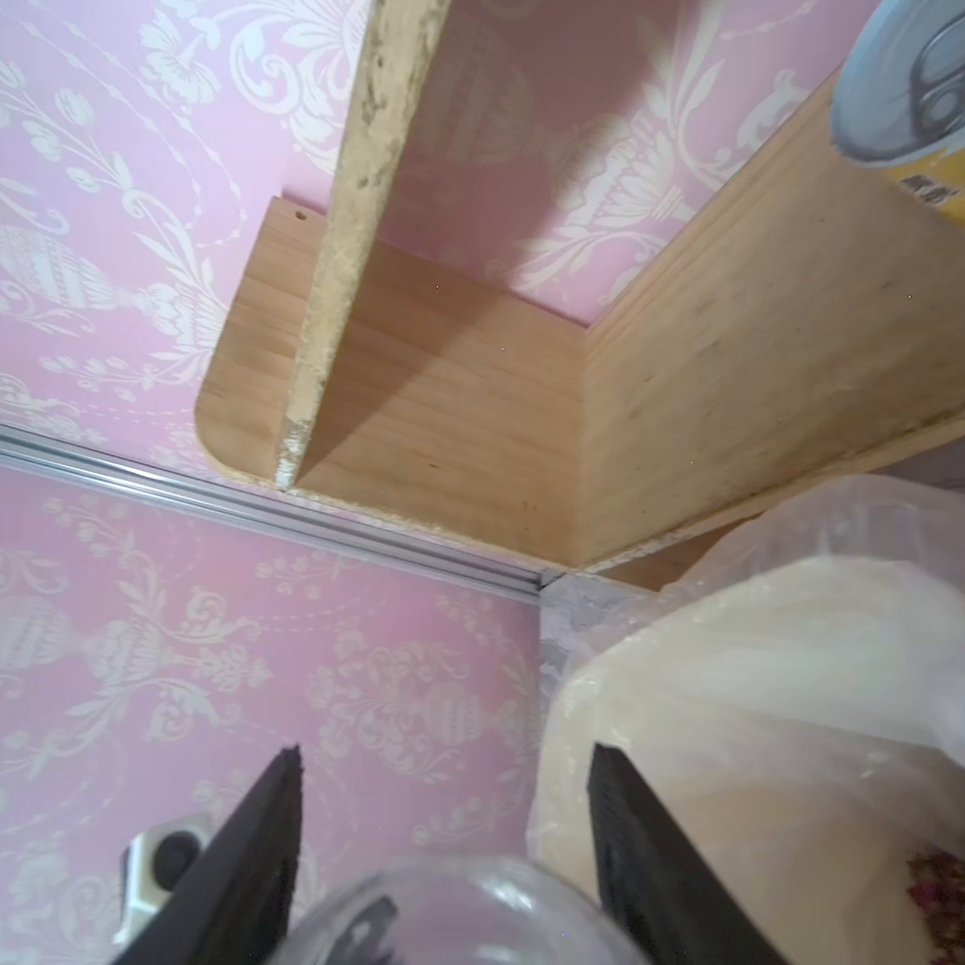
Q: Where does the lid at pixel 942,55 sit, left or right, with respect to the gripper?
A: Right.
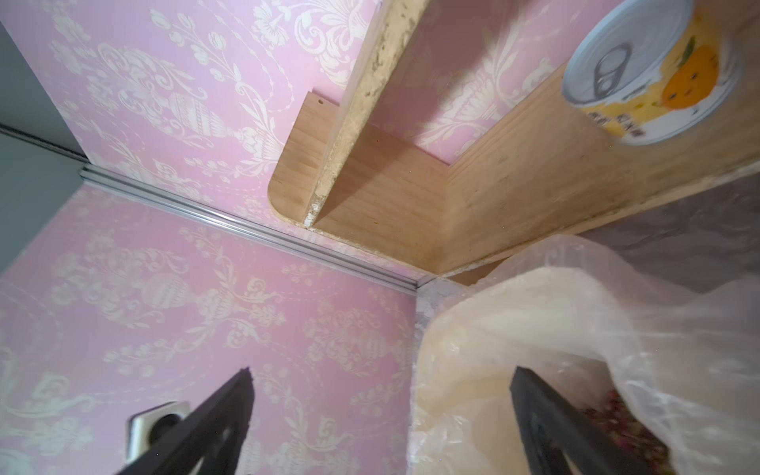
Q: Where does the lid at pixel 626,46 sit, left or right, with respect to the gripper?
A: Right.
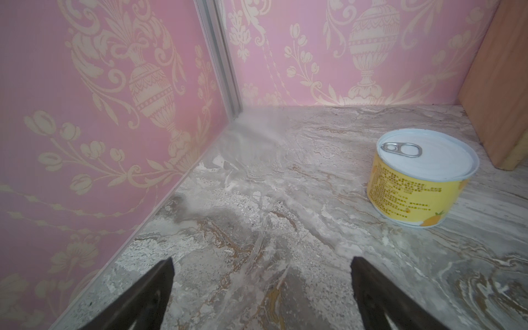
Q: Where does the lid at pixel 424,154 sit, left or right, with respect to the gripper?
A: Right.
